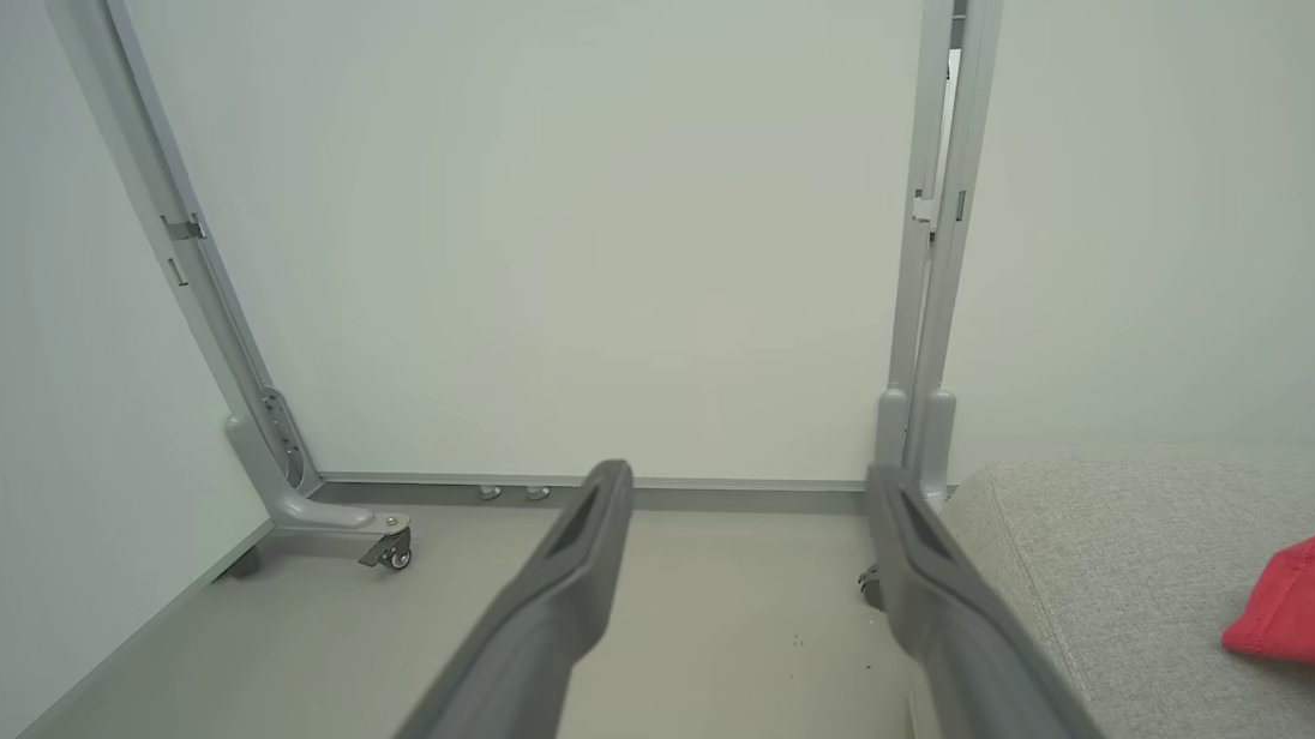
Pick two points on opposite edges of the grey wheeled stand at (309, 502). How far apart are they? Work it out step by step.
Actual span ≈ 27.8 cm
Edges: (238, 458), (408, 564)
Span in the image = √((408 − 238)² + (564 − 458)²) = 200 px
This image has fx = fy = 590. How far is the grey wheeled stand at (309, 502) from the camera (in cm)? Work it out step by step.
Distance from the camera = focal length × actual span ÷ span in the image = 590 × 27.8 ÷ 200 = 82.0 cm
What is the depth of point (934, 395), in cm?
81.7
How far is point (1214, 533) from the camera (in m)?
0.356
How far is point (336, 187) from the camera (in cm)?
75.5
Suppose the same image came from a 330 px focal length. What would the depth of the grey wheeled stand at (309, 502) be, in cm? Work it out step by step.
Distance from the camera = focal length × actual span ÷ span in the image = 330 × 27.8 ÷ 200 = 45.9 cm
